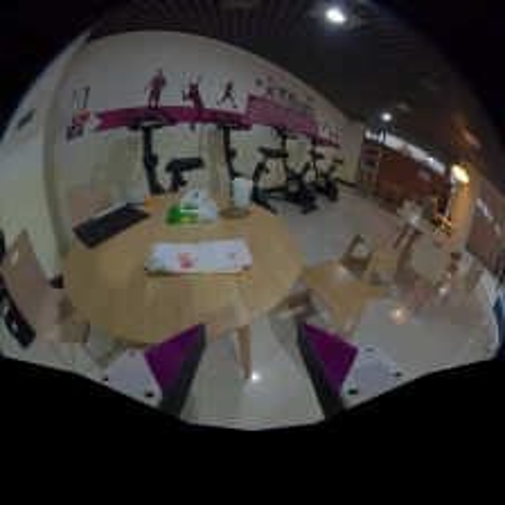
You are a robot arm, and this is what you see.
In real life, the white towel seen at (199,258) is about 288 mm long.
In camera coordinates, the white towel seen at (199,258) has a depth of 542 mm.
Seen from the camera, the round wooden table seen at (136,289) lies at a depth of 422 mm.
